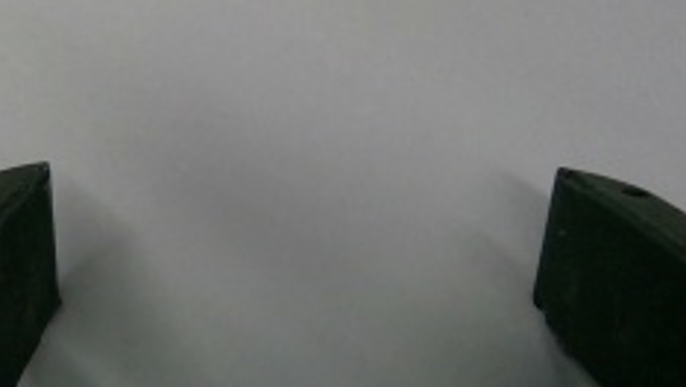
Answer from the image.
How far back from the lens is pixel x=678, y=168?
Options: 6.1 centimetres | 3.0 centimetres | 1.5 centimetres | 12.3 centimetres
Answer: 12.3 centimetres
If you stretched a string from pixel x=649, y=285 straight to pixel x=678, y=168, how long would it be?
Options: 10.8 centimetres | 3.0 centimetres | 1.6 centimetres | 5.7 centimetres
Answer: 5.7 centimetres
Is the separation between pixel x=86, y=379 and the camera under 4 centimetres?
Options: Yes | No
Answer: No
depth from camera for pixel x=127, y=139
Options: 23.6 centimetres | 10.9 centimetres
Answer: 10.9 centimetres
Determine whether pixel x=194, y=101 is positioned at a distance of less than 22 centimetres from the camera.
Options: Yes | No
Answer: Yes
Estimate the distance that separates pixel x=127, y=139 and pixel x=194, y=101.
Answer: 1.4 centimetres
How far away does pixel x=473, y=21 sit from the point where this was shot?
Options: 13.2 centimetres | 22.5 centimetres | 7.7 centimetres | 38.5 centimetres
Answer: 13.2 centimetres
